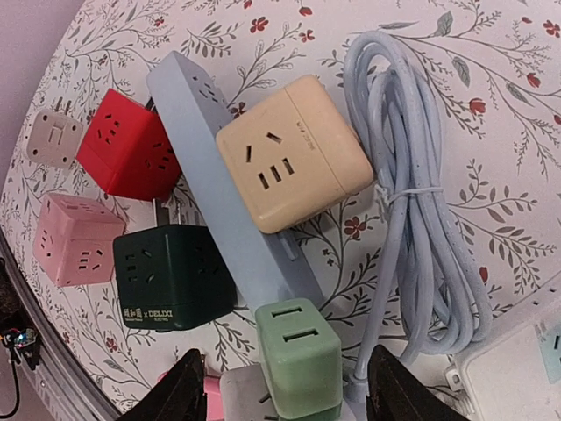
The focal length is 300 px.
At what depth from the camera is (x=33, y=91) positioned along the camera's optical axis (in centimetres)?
37.5

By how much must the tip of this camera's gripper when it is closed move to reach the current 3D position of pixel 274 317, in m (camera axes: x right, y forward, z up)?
(-0.004, 0.022, 0.009)

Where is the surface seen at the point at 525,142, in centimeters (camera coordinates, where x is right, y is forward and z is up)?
(15.0, 13.9, 4.1)

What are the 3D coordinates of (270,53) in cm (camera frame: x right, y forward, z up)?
(-0.8, 20.3, 11.6)

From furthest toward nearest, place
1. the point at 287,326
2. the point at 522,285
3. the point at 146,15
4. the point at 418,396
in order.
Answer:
the point at 146,15, the point at 522,285, the point at 287,326, the point at 418,396

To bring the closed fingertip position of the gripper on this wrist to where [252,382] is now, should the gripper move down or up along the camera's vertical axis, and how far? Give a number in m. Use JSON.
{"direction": "down", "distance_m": 0.034}

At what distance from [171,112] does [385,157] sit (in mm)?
118

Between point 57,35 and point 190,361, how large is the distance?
596mm

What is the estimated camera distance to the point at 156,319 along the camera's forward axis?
145mm

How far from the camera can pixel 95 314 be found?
0.24m

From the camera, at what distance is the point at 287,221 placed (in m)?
0.13

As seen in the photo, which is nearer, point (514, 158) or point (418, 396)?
point (418, 396)

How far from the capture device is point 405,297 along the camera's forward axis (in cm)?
13.5

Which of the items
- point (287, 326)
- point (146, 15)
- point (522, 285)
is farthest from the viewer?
point (146, 15)

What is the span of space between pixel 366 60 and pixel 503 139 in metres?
0.10

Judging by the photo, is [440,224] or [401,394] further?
[440,224]

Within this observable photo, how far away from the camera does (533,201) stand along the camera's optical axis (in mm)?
135

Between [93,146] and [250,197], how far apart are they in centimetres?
12.9

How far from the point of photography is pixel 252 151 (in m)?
0.13

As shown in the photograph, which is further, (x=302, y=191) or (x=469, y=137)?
(x=469, y=137)

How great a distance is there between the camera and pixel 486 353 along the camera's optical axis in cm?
11.2

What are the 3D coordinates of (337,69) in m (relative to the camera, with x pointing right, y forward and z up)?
(0.037, 0.185, 0.094)

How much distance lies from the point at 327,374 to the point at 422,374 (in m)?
0.10

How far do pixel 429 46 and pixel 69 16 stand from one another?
0.58 meters

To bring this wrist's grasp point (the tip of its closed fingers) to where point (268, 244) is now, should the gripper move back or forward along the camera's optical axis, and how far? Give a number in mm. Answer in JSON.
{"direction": "forward", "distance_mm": 46}

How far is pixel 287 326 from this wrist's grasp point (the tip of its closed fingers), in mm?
16

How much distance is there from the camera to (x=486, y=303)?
11.7 cm
